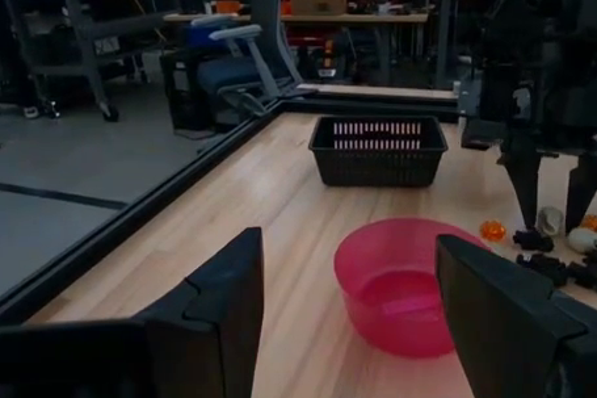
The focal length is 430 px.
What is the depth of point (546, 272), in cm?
34.6
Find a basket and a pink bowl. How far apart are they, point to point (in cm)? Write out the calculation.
Basket: pixel (375, 151), depth ≈ 47.4 cm
Pink bowl: pixel (383, 259), depth ≈ 36.4 cm
Difference across the image ≈ 10.0 cm
Depth difference = 47.4 − 36.4 = 11.0 cm
Straight-line distance = √(difference across the image² + depth difference²) = √(10.0² + 11.0²) = 14.9 cm
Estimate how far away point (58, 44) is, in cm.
326.3
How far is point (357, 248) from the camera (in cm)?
34.6
